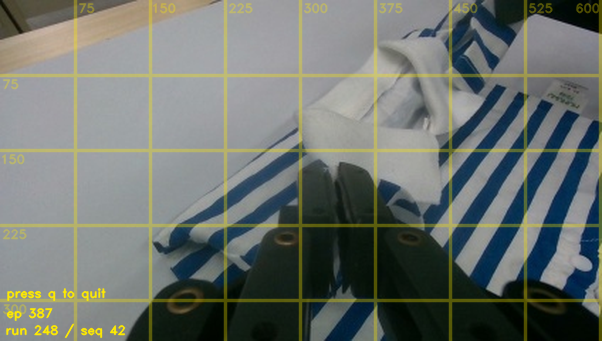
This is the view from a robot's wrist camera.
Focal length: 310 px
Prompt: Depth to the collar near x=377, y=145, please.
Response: ~14.9 cm

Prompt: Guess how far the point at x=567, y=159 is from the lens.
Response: ~22.2 cm

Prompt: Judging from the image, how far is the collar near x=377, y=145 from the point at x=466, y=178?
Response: ~9.1 cm

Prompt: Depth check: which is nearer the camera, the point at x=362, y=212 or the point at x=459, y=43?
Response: the point at x=362, y=212

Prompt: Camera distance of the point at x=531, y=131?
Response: ~24.0 cm

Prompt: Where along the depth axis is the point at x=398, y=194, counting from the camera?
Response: ~13.2 cm

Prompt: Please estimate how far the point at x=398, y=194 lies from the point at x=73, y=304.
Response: ~15.6 cm

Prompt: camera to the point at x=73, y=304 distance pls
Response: ~14.1 cm

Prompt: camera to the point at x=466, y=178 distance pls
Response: ~20.2 cm

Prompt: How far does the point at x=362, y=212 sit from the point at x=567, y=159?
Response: ~22.9 cm

